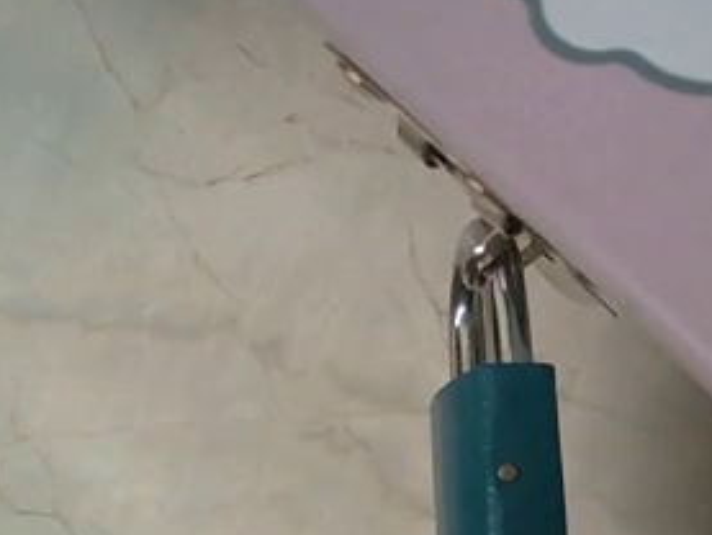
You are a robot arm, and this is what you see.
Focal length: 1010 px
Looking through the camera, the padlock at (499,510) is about 83mm away.
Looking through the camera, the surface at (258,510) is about 157mm away.
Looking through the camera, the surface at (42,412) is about 191mm away.
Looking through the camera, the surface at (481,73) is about 63mm away.
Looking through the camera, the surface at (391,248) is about 158mm away.
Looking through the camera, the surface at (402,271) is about 156mm away.
